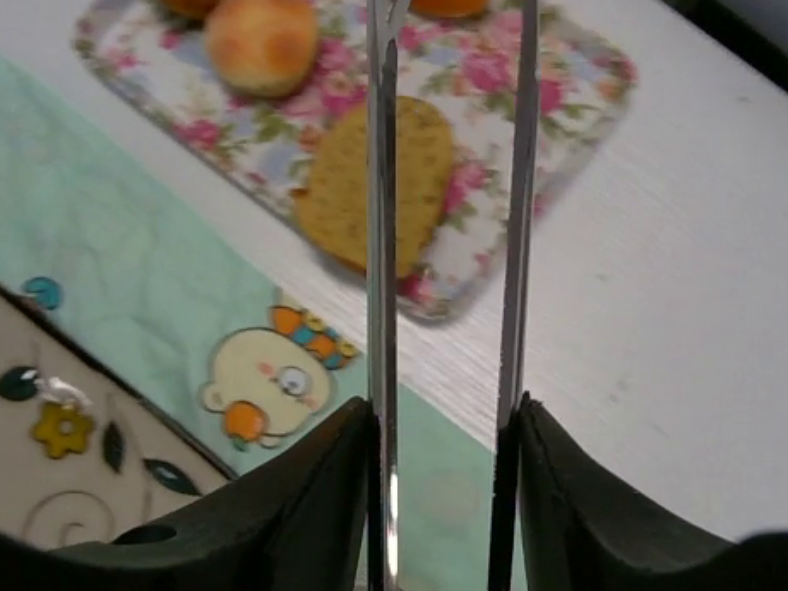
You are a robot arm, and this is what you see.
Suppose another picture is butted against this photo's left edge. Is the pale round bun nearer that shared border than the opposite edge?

yes

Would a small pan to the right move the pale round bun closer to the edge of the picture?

yes

